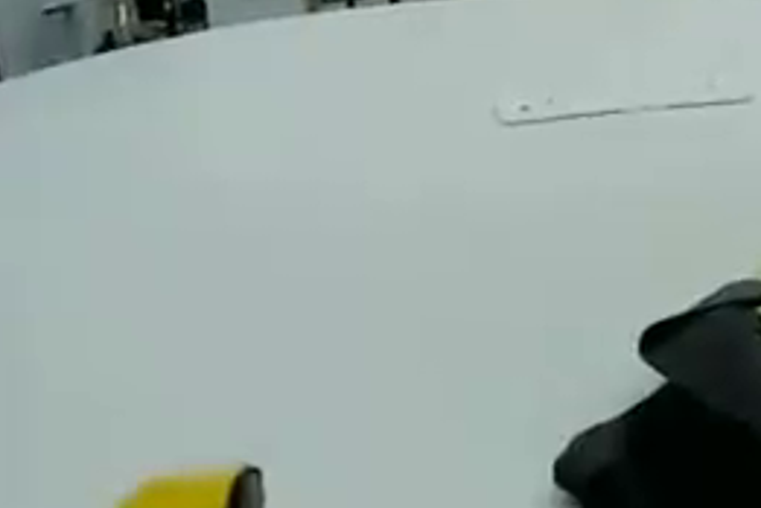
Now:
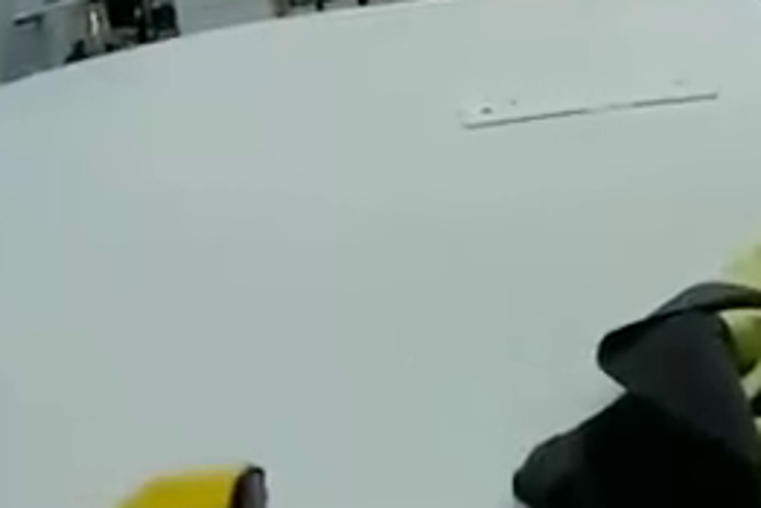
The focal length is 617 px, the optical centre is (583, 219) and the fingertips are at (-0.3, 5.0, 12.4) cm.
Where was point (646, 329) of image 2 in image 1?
[686, 322]
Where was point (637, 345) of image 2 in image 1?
[677, 338]
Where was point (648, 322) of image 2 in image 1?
[688, 316]
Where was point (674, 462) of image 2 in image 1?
[714, 452]
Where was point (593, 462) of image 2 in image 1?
[634, 451]
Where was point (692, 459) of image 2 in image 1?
[732, 449]
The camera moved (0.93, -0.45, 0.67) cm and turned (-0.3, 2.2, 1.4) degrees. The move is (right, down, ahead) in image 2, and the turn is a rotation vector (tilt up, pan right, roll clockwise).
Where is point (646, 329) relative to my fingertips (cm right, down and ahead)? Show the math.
Match in image 1: (686, 322)
Lens distortion: small
Corrected for the turn = (686, 322) rotated by (0.3, -2.2, -1.4) degrees = (664, 316)
Disparity in x = 664 − 646 = 18 px
Pixels from centre = 664 − 583 = 81 px
Depth = (focal length × move right − pixels from centre × move ahead) / disparity = (617 × 0.93 − 81 × 0.67) / 18 = (573.81 − 54.27) / 18 = 519.54 / 18 = 28.9 cm
Right of the camera = (x − centre x) × depth / focal length = (646 − 583) × 28.9 / 617 = 3.0 cm
Down from the camera = (y − centre y) × depth / focal length = (329 − 219) × 28.9 / 617 = 5.2 cm
From the fingertips = (right, down, depth) − fingertips = (3.0, 5.2, 28.9) − (-0.3, 5.0, 12.4) = (3.3, 0.2, 16.5) cm
Between the fingers? no
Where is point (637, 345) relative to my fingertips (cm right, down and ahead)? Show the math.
Match in image 1: (677, 338)
Lens distortion: small
Corrected for the turn = (677, 338) rotated by (0.3, -2.2, -1.4) degrees = (656, 332)
Disparity in x = 656 − 637 = 19 px
Pixels from centre = 656 − 583 = 73 px
Depth = (focal length × move right − pixels from centre × move ahead) / disparity = (617 × 0.93 − 73 × 0.67) / 19 = (573.81 − 48.91) / 19 = 524.9 / 19 = 27.6 cm
Right of the camera = (x − centre x) × depth / focal length = (637 − 583) × 27.6 / 617 = 2.4 cm
Down from the camera = (y − centre y) × depth / focal length = (345 − 219) × 27.6 / 617 = 5.6 cm
From the fingertips = (right, down, depth) − fingertips = (2.4, 5.6, 27.6) − (-0.3, 5.0, 12.4) = (2.7, 0.6, 15.2) cm
Between the fingers? no
